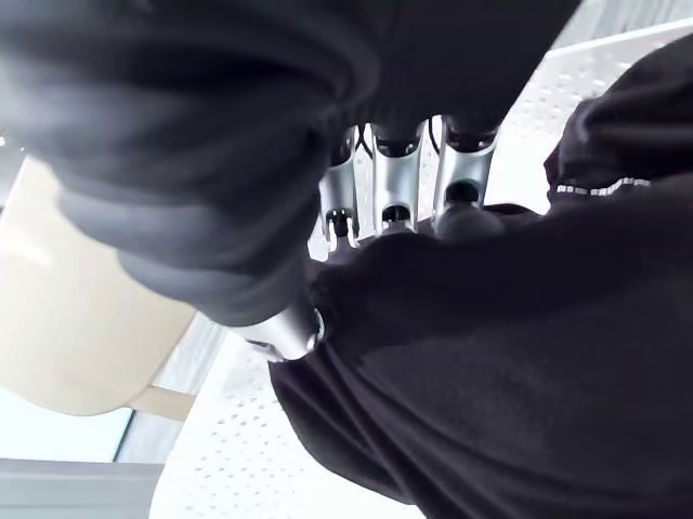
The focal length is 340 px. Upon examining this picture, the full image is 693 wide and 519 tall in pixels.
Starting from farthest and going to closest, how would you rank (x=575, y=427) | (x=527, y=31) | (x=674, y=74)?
(x=674, y=74), (x=575, y=427), (x=527, y=31)

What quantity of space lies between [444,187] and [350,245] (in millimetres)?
45

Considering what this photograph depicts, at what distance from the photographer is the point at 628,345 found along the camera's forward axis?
0.314 feet

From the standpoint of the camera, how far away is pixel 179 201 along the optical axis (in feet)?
0.199

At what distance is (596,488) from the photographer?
86mm

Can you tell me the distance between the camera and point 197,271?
0.076 m

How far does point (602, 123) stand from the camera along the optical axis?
0.152m

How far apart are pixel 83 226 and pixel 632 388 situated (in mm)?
137

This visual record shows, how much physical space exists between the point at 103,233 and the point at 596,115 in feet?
0.641

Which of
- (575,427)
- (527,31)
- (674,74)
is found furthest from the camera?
(674,74)

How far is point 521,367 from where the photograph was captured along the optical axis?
0.099 m

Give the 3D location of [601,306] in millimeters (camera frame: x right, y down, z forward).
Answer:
(81, 9, 102)

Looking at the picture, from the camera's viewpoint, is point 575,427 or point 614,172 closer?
point 575,427

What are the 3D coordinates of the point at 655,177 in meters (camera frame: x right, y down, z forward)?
(0.143, -0.043, 0.150)

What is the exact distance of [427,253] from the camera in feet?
0.389

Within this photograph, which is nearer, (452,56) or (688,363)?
(452,56)

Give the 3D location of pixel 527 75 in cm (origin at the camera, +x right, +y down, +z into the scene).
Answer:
(4.4, -4.5, 7.7)

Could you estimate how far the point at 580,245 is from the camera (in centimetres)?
10.9

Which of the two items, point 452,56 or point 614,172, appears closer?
point 452,56

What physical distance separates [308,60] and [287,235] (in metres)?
0.036

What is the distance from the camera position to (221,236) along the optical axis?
0.067 m

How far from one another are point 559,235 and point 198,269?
0.363 feet

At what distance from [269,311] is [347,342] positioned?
3.1 cm
